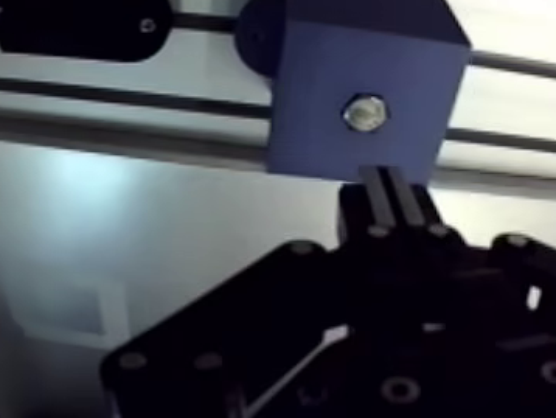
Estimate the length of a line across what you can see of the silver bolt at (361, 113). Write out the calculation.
Actual size ≈ 1.8 cm
Edge pixels: (344, 113), (387, 113)
Apparent size = 387 − 344 = 43 px
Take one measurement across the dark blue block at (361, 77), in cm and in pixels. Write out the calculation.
Actual size ≈ 7.4 cm
Edge pixels: (279, 67), (457, 90)
Apparent size = √((457 − 279)² + (90 − 67)²) = 179 px
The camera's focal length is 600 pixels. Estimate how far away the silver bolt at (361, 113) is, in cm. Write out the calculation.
Depth = focal length × actual size / apparent size = 600 × 1.8 / 43 = 25.1 cm
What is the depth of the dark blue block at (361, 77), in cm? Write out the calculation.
Depth = focal length × actual size / apparent size = 600 × 7.4 / 179 = 24.8 cm
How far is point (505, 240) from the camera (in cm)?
13.1
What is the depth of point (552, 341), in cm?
8.7
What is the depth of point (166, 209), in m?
0.357
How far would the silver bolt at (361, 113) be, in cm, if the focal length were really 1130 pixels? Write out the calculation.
Depth = focal length × actual size / apparent size = 1130 × 1.8 / 43 = 47.3 cm
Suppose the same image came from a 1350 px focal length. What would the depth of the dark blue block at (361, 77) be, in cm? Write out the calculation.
Depth = focal length × actual size / apparent size = 1350 × 7.4 / 179 = 55.8 cm
